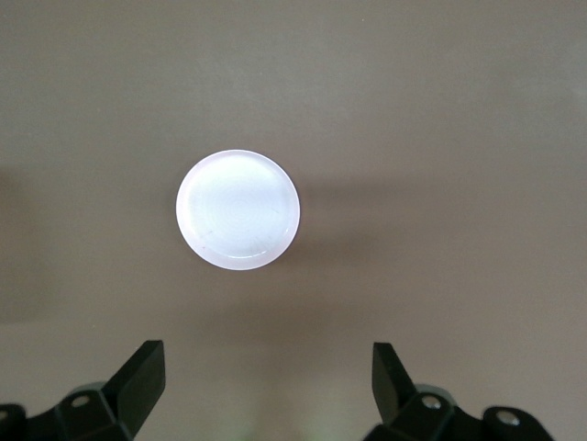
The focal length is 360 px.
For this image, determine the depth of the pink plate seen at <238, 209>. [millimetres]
548
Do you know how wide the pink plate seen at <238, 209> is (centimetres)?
19
